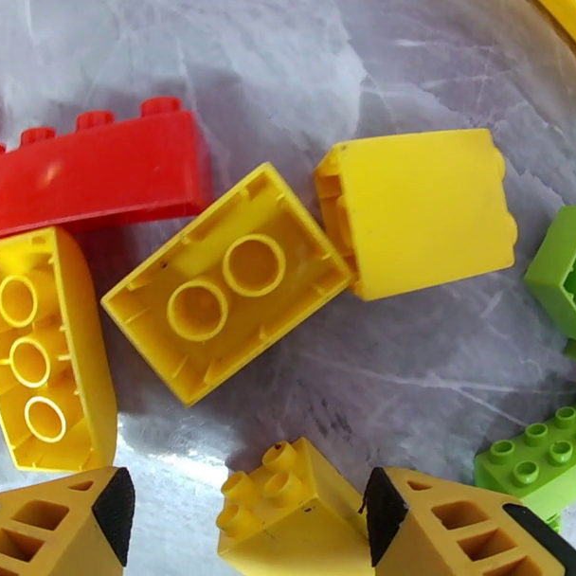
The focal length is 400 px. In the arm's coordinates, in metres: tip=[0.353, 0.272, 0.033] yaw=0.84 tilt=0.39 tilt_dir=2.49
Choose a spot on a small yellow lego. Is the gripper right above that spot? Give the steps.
Small yellow lego: pixel (286, 510)
Spot straight below the gripper: (256, 475)
Gap right in the image ≈ 0.008 m
Gap up in the image ≈ -0.003 m
Image right, in the arm's axes = (cos(yaw), sin(yaw)) = (cos(0.84), sin(0.84)) = (0.667, 0.745)
Image up, in the arm's axes = (-sin(yaw), cos(yaw)) = (-0.745, 0.667)
Move = gap right × image right + gap up × image up = 0.008 × (0.667, 0.745) + (-0.003) × (-0.745, 0.667) = (0.008, 0.004) m
Target = tip + move = (0.353, 0.272) + (0.008, 0.004) = (0.361, 0.276) m
Distance to move = √(0.008² + 0.004²) = 0.009 m
Lined up (within 0.02 m)? 0.009 < 0.02, so yes
